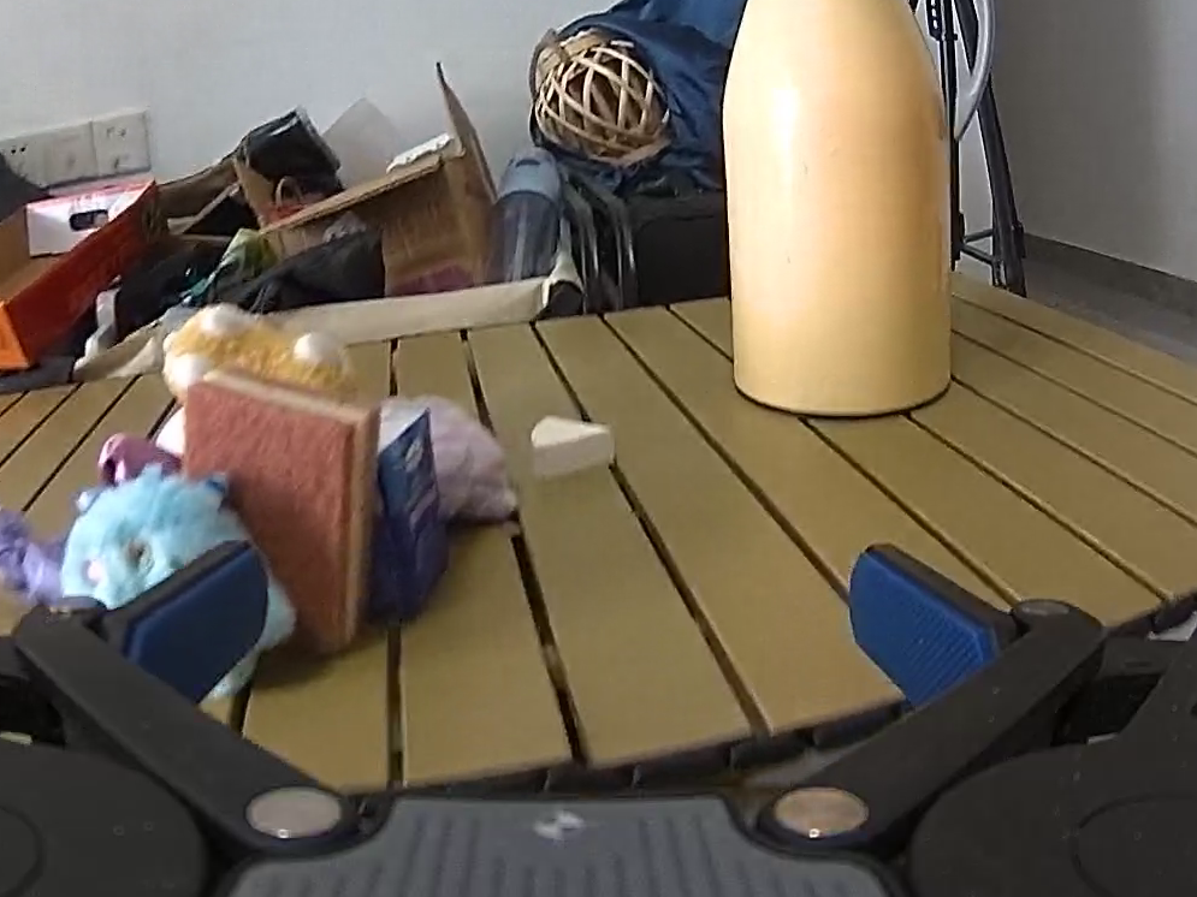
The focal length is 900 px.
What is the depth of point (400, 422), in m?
0.369
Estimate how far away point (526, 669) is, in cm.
31.3
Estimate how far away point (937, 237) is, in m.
0.491
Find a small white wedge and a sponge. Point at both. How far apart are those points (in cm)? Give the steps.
Small white wedge: pixel (573, 447), depth ~ 47.3 cm
Sponge: pixel (290, 508), depth ~ 31.0 cm
Difference in the image plane ~ 10.3 cm
Depth difference = 47.3 - 31.0 = 16.3 cm
Straight-line distance = sqrt(difference in the image plane**2 + depth difference**2) = sqrt(10.3**2 + 16.3**2) = 19.3 cm
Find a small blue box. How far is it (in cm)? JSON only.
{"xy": [410, 514], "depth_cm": 35.1}
